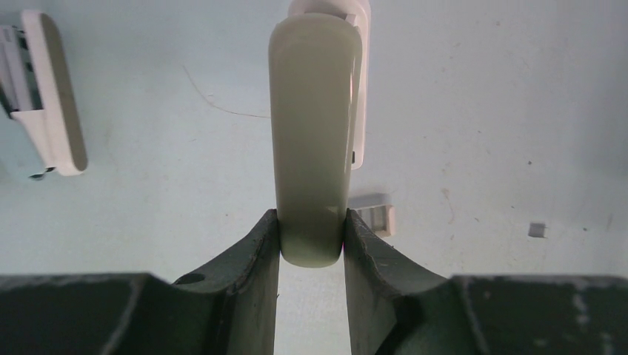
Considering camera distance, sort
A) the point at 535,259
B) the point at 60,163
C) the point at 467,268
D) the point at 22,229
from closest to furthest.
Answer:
the point at 60,163
the point at 22,229
the point at 467,268
the point at 535,259

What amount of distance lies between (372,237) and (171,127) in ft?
0.67

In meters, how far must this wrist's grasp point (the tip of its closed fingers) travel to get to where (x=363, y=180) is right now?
0.17

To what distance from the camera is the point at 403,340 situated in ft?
0.19

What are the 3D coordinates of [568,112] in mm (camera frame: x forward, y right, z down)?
(383, 307, -81)

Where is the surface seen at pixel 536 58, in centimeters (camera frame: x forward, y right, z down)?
(35.8, 25.1, -13.7)

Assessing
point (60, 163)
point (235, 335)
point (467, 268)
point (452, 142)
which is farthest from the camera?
point (467, 268)

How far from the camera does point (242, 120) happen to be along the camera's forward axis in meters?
0.27

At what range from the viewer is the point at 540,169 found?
379mm

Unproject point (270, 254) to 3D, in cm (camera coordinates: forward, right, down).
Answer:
(11.1, -1.6, 2.6)

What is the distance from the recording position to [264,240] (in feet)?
0.34

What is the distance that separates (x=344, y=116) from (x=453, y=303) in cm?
6.8

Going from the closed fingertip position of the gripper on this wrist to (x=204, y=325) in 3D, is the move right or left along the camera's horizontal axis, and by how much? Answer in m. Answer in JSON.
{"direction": "left", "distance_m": 0.016}

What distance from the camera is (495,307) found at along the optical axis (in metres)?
0.03

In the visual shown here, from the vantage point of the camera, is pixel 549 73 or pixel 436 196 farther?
pixel 549 73

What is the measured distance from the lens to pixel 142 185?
24.6 cm

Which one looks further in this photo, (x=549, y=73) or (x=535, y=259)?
(x=535, y=259)

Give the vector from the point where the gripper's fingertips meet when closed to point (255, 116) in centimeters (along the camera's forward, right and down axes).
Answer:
(11.8, -4.9, -7.0)

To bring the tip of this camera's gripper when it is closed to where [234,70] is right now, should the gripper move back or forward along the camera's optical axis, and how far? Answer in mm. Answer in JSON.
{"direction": "forward", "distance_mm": 109}

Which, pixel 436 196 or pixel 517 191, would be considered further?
pixel 517 191

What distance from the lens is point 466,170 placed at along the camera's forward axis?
0.34m

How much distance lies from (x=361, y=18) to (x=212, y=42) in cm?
17.9

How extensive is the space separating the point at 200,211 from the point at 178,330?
0.23 metres

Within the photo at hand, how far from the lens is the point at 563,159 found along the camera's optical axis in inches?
15.32

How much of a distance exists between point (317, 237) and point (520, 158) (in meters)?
0.34

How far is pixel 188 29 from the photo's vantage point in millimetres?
245

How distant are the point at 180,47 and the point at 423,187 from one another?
256 millimetres
